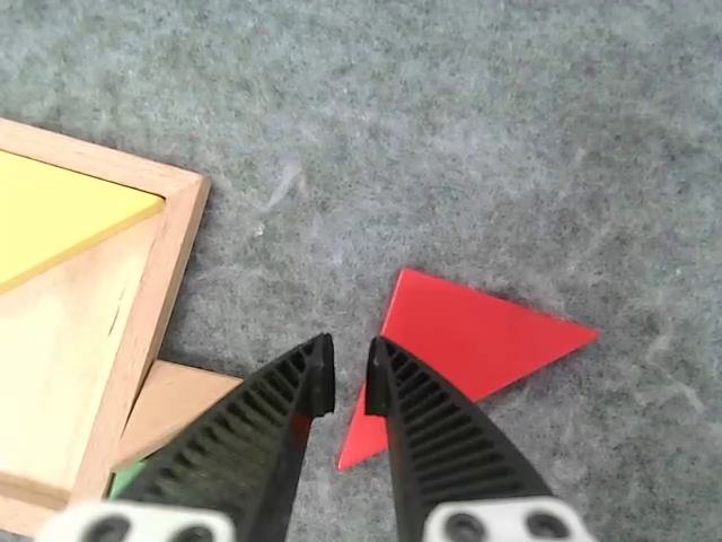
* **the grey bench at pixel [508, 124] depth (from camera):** 18.1 centimetres.
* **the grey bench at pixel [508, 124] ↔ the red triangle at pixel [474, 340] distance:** 7.8 centimetres.
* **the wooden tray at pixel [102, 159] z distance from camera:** 16.7 centimetres.
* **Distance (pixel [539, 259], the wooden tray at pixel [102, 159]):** 15.0 centimetres.
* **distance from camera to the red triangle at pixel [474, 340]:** 16.5 centimetres.
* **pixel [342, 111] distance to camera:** 18.1 centimetres.
